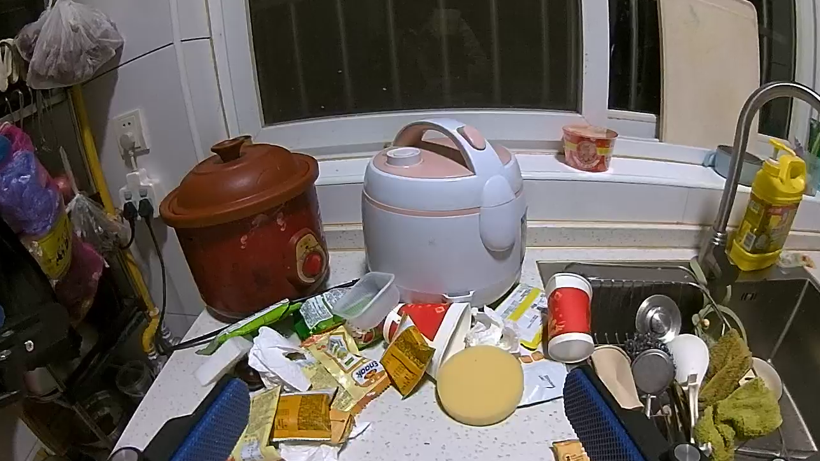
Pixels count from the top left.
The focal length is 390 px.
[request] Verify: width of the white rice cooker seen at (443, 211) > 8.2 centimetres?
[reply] Yes
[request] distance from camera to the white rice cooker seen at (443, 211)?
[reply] Roughly 398 millimetres.
